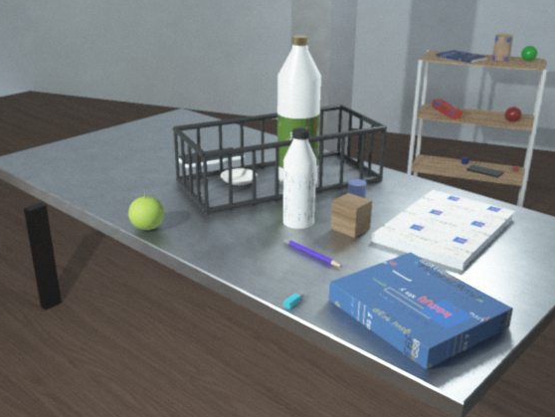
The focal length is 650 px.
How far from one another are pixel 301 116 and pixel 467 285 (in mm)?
521

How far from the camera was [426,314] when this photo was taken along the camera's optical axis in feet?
2.987

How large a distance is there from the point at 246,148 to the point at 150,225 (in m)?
0.234

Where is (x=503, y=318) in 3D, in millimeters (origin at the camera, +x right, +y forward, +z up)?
(319, 924, -156)

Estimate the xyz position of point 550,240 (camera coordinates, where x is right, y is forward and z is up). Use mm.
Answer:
(496, 1192, -58)

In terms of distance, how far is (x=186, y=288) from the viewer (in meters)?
2.623

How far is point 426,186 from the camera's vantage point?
55.81 inches

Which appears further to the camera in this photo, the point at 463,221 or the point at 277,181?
the point at 277,181

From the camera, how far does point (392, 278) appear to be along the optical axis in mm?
1000

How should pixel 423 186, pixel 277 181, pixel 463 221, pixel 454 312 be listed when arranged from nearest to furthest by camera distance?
pixel 454 312 → pixel 463 221 → pixel 277 181 → pixel 423 186

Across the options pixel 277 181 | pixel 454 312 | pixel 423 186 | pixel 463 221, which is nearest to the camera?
pixel 454 312

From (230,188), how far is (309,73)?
0.282 m

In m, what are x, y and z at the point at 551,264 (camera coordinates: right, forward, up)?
(0.464, 1.112, -0.094)

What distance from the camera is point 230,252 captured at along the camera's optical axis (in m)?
1.141

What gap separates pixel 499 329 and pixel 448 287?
95 millimetres

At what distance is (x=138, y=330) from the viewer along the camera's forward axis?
7.725 ft

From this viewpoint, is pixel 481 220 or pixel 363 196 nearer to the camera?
pixel 481 220

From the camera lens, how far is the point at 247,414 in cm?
197.0

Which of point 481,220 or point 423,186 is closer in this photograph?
point 481,220

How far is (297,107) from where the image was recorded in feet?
4.358

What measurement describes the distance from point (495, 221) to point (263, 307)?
19.65 inches

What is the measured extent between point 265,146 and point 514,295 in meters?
0.533

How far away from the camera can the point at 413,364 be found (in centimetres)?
86.3
